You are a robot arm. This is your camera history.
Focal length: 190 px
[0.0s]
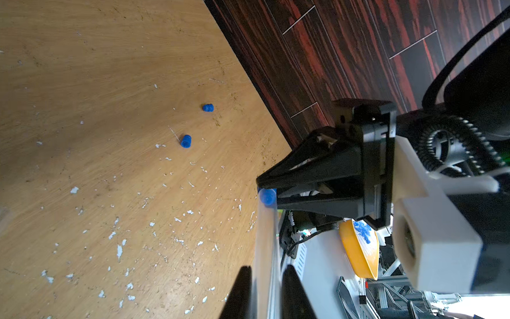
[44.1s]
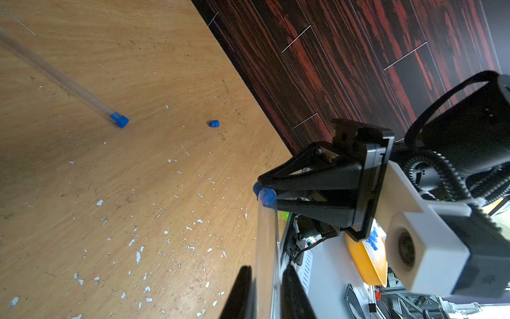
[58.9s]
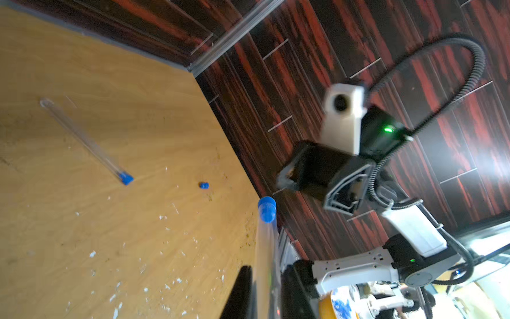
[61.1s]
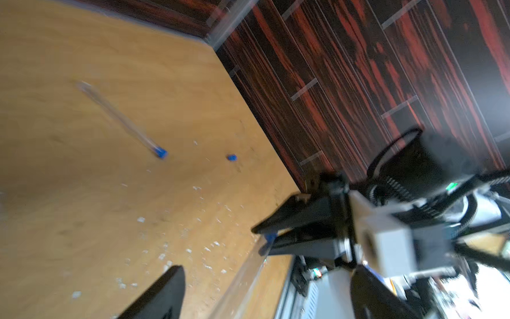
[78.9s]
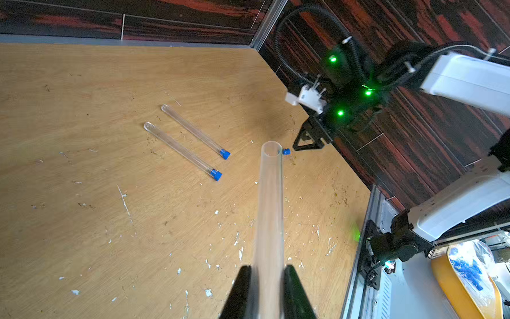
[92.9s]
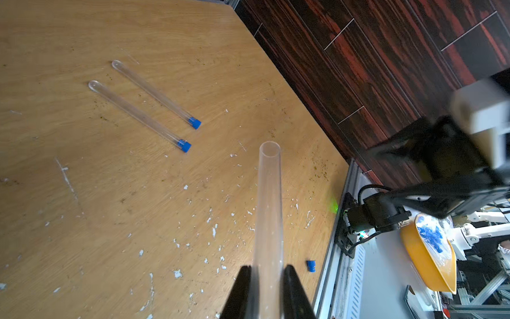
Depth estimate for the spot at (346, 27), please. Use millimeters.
596
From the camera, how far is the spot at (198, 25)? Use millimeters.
543
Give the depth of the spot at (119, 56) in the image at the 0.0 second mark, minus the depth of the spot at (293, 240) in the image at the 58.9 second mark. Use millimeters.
-516
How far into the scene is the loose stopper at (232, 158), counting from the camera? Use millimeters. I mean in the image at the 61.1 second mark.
542
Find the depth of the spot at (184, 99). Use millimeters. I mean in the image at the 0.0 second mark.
405
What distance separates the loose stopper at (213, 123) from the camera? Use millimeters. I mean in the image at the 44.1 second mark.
471
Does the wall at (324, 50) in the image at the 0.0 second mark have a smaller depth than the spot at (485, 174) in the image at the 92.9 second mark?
Nope.
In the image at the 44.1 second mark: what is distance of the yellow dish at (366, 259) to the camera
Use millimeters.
691
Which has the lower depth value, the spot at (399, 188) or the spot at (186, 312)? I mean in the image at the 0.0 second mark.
spot at (399, 188)
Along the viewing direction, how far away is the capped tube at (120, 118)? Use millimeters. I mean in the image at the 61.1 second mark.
357
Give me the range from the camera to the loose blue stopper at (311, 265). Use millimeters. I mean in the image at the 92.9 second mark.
402
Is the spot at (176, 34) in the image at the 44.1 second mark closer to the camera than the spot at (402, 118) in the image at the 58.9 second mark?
Yep.
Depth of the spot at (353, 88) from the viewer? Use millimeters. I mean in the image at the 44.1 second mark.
616
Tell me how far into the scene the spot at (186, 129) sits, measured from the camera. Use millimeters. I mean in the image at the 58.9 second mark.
590
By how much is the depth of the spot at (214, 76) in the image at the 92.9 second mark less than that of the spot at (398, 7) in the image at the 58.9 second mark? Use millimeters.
89
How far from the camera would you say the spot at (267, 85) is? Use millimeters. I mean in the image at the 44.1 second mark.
709
